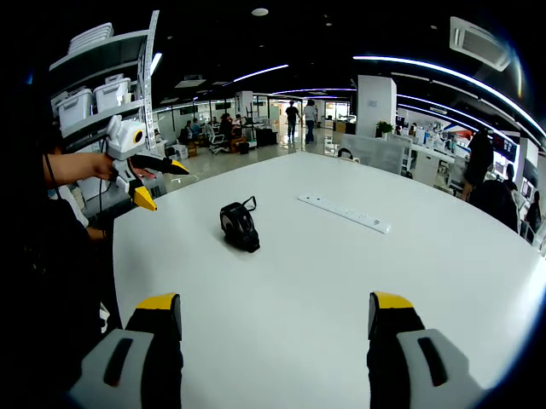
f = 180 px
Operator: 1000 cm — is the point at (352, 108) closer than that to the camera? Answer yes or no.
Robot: yes
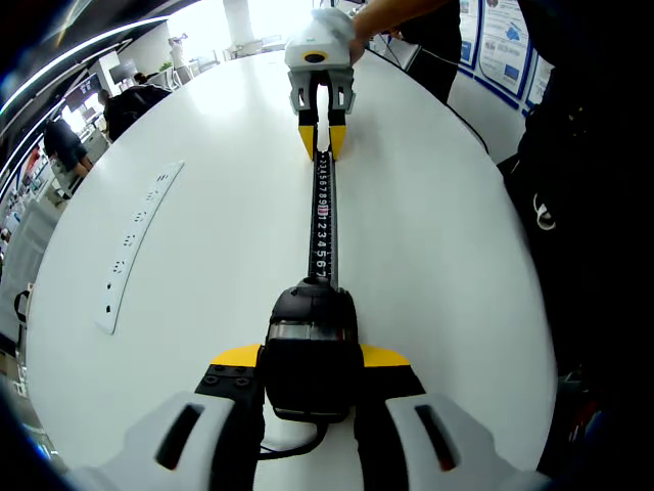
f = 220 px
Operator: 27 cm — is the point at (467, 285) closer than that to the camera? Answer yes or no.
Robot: yes
